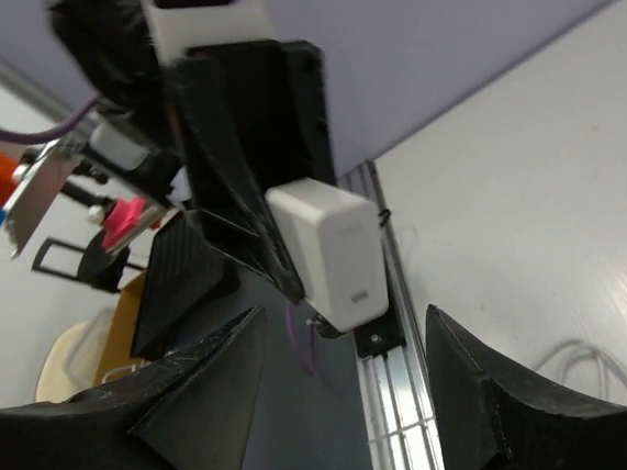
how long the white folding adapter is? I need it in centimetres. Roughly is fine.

7 cm.

